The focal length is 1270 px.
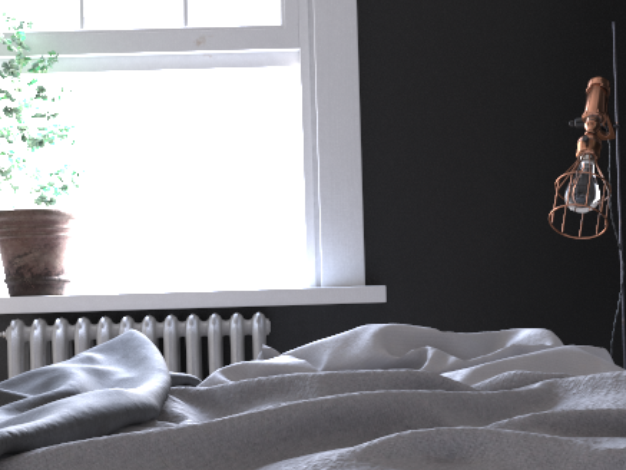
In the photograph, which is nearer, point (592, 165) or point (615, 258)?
point (592, 165)

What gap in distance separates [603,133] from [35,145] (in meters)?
2.21

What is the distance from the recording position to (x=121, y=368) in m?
2.44

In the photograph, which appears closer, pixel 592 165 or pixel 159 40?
pixel 592 165

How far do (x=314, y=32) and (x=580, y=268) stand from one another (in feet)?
4.89

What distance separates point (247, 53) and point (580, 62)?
1.41 metres

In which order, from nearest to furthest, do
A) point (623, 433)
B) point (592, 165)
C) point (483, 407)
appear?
1. point (623, 433)
2. point (483, 407)
3. point (592, 165)

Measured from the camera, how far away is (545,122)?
5.39 metres

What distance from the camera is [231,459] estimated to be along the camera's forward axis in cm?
163

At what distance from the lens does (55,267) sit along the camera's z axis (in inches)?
199

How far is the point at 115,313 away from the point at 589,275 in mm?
2004

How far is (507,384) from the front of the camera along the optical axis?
2.13 m

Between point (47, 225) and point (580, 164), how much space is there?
7.13 feet

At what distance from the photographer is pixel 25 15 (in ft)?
17.4

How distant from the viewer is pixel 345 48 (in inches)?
207

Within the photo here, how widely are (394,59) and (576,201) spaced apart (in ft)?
5.66

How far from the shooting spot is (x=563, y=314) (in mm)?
5351

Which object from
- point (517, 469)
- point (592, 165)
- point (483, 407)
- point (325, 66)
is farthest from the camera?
point (325, 66)

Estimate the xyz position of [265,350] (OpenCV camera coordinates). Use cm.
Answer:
(-10, 24, 268)

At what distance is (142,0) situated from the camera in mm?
5308

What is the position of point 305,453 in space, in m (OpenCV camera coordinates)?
(-0.01, 0.29, 1.70)

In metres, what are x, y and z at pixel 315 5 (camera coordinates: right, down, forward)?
(0.01, -0.94, 5.26)

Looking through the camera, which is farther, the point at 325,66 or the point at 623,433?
the point at 325,66
